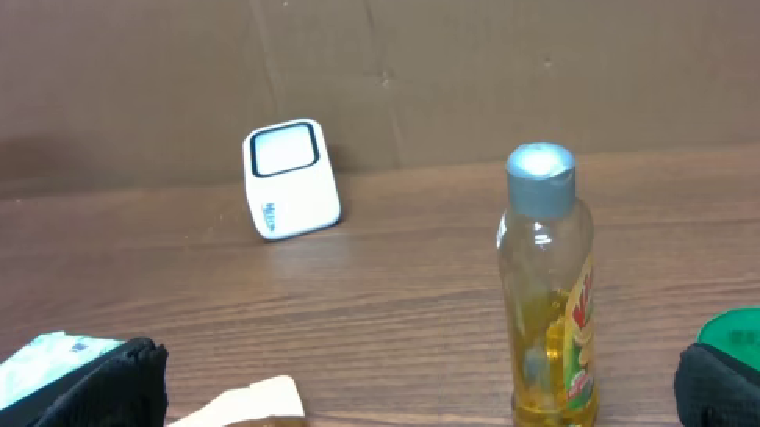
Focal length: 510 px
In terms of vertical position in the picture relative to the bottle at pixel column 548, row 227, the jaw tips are further down.
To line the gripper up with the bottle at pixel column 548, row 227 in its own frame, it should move 5.1 cm right and 4.3 cm down.
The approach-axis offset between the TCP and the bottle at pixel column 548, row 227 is 12.8 cm.
